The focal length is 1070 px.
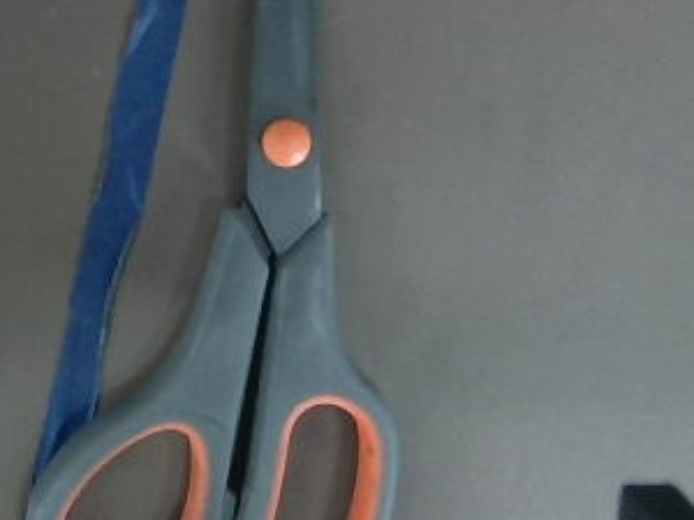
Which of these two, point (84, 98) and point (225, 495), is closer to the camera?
point (84, 98)

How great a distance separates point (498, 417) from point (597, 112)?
7.2 centimetres

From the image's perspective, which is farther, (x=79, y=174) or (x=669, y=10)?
(x=669, y=10)

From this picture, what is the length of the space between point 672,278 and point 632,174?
2.7cm

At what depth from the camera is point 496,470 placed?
0.838ft

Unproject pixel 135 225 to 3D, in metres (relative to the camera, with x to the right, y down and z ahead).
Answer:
(-0.044, -0.007, 0.219)

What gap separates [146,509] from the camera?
0.770 ft

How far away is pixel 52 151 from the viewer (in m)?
0.211

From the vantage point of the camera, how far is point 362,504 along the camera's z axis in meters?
0.245

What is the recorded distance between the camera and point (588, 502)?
0.264 metres

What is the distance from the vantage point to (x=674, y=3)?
239 millimetres

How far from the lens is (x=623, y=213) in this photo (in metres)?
0.248

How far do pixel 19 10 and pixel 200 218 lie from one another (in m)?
0.056

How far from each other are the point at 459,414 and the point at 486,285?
0.031 metres

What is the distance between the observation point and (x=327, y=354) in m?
0.233

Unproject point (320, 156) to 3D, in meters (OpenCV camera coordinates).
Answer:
(-0.006, -0.022, 0.226)

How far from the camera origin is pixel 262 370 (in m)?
0.230

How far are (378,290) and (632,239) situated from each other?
0.059 m

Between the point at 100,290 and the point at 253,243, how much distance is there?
0.110 ft

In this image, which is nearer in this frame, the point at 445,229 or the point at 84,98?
the point at 84,98

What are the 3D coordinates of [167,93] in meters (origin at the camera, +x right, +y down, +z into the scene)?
(-0.036, -0.034, 0.214)
